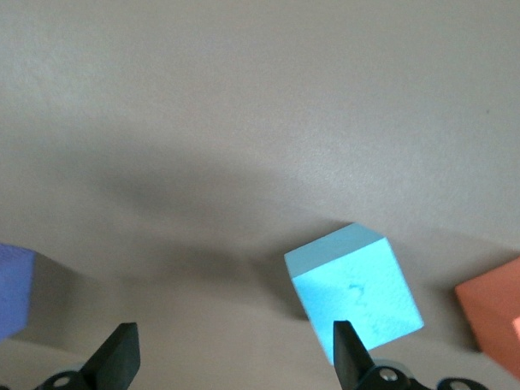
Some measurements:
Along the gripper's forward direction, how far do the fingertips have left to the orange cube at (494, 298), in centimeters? That'd be 5.0 centimeters.
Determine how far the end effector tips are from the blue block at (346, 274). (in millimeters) My estimate: 69 millimeters.
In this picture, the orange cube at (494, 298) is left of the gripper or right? I'd say right.
